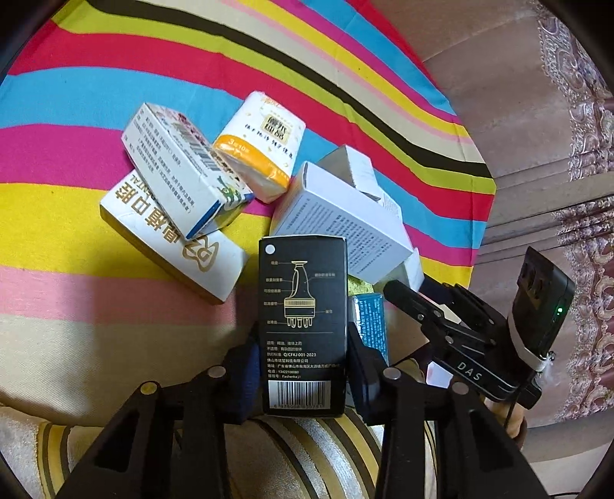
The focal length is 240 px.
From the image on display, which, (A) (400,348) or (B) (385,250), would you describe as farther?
(A) (400,348)

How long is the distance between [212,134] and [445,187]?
484 mm

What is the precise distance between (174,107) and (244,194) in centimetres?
9.8

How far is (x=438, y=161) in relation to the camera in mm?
425

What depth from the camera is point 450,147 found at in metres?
0.429

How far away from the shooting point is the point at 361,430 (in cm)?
11.7

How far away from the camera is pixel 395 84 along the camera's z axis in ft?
1.223

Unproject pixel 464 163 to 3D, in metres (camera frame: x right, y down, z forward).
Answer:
(0.377, -0.241, 0.419)

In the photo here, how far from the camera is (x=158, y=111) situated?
77mm

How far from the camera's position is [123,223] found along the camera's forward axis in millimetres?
79

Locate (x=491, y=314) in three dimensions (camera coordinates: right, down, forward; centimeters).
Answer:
(17.8, 4.5, 16.8)

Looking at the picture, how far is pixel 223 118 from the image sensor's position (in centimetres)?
13.9

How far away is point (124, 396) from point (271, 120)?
17.7 cm

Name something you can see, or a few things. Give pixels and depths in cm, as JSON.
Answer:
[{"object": "black box", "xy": [302, 322], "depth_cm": 9.5}]

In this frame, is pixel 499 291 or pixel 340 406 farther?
pixel 499 291

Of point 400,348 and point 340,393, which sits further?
point 400,348

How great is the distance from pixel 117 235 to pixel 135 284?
2.6 cm

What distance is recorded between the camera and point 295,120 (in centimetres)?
14.6
